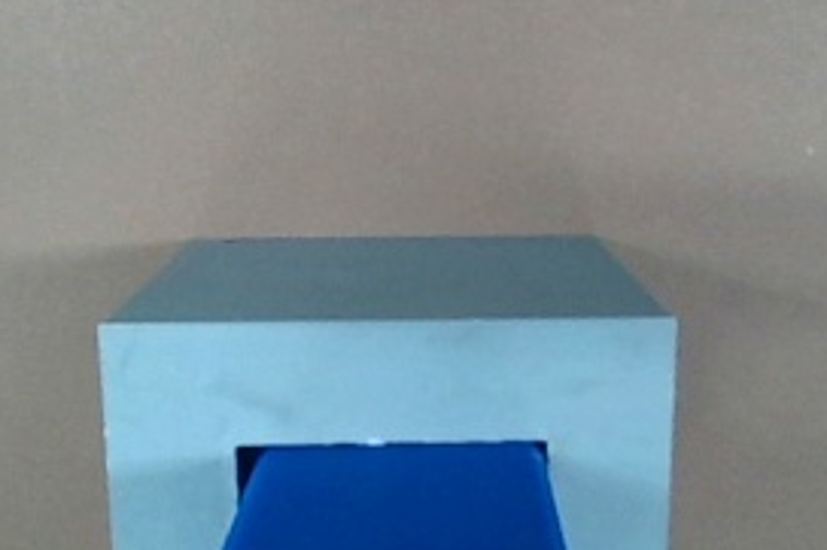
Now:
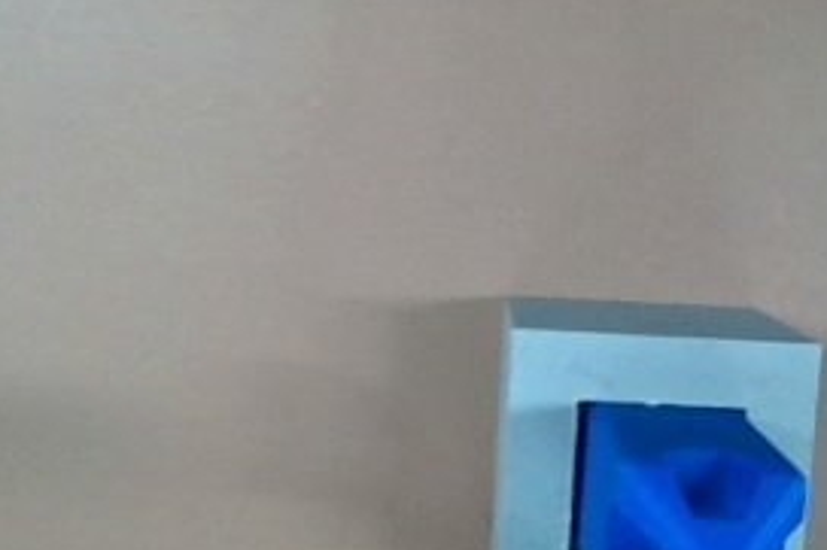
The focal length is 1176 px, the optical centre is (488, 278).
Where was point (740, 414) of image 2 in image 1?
[533, 452]
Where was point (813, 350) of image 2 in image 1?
[662, 330]
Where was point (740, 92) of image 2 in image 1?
out of view
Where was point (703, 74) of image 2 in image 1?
out of view
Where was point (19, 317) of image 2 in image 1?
out of view
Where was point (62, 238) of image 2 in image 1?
out of view
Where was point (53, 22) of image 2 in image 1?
out of view
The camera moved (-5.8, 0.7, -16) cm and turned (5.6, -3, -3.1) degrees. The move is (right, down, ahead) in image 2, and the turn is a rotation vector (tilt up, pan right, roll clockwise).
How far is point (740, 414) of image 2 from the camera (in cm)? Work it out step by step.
In image 1: (533, 452)
Lens distortion: small
Corrected for the turn = (533, 452) rotated by (-5.6, 3, 3.1) degrees = (583, 576)
Disparity in y = 576 - 414 = 162 px
Pixels from centre = 576 - 278 = 298 px
Depth = (focal length * move down - pixels from centre * move ahead) / disparity = (1176 * 0.7 - 298 * (-16)) / 162 = (823.2 - (-4768)) / 162 = 5591.2 / 162 = 34.5 cm
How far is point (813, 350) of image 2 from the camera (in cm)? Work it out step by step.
In image 1: (662, 330)
Lens distortion: small
Corrected for the turn = (662, 330) rotated by (-5.6, 3, 3.1) degrees = (721, 458)
Disparity in y = 458 - 350 = 108 px
Pixels from centre = 458 - 278 = 180 px
Depth = (focal length * move down - pixels from centre * move ahead) / disparity = (1176 * 0.7 - 180 * (-16)) / 108 = (823.2 - (-2880)) / 108 = 3703.2 / 108 = 34.3 cm
